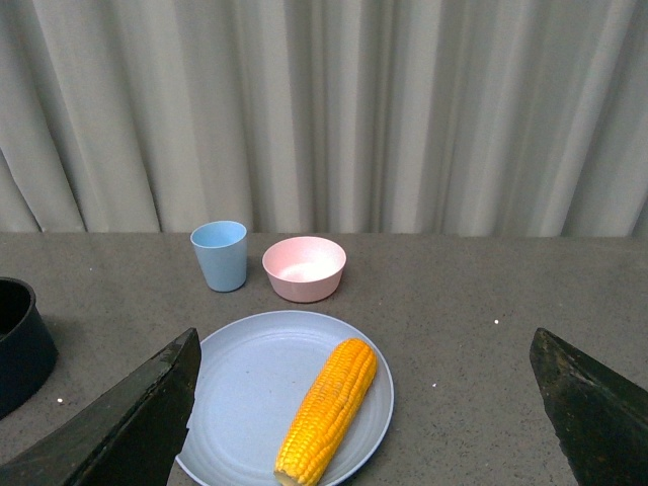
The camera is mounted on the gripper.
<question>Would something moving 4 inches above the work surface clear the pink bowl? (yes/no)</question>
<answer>yes</answer>
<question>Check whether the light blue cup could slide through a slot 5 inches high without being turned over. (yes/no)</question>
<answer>yes</answer>
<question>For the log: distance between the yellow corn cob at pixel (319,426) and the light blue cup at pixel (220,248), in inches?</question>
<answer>11.1 inches</answer>
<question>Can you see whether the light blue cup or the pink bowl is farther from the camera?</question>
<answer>the pink bowl</answer>
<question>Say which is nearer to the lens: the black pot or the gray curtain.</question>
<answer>the black pot</answer>
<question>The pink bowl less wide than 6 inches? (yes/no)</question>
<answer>yes</answer>
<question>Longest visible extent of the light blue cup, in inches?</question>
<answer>4.1 inches</answer>
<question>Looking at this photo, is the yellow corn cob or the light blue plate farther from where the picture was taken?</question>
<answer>the light blue plate</answer>
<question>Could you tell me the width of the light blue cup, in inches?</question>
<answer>2.7 inches</answer>
